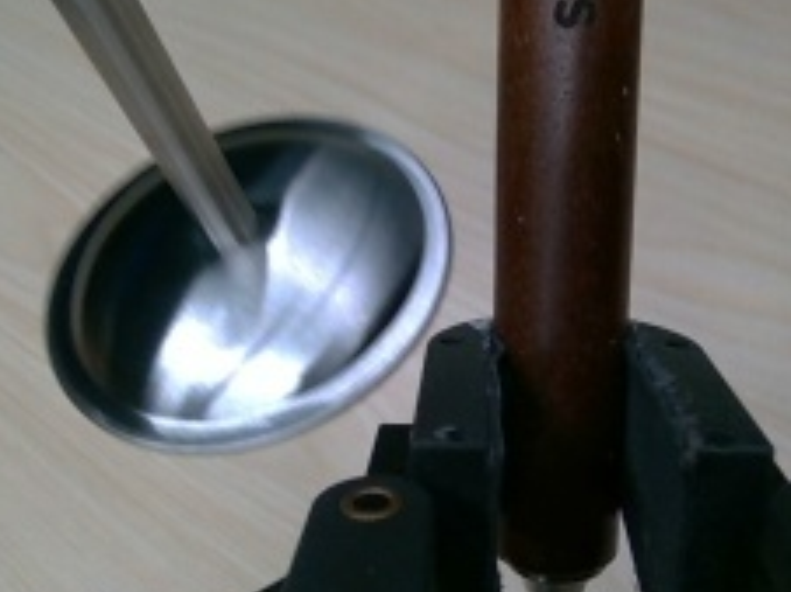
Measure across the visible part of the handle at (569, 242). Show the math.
Actual span: about 1.6 cm
Edge pixels: (499, 240), (632, 244)
Span in pixels = sqrt((632 - 499)^2 + (244 - 240)^2) = 133 px
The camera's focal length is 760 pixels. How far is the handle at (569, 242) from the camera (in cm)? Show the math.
Distance from the camera = focal length * actual span / span in pixels = 760 * 1.6 / 133 = 9.1 cm
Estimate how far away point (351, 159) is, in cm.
29.0
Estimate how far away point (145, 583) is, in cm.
21.7
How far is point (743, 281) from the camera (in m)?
0.25
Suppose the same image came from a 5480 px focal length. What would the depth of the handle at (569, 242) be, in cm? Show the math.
Distance from the camera = focal length * actual span / span in pixels = 5480 * 1.6 / 133 = 65.9 cm
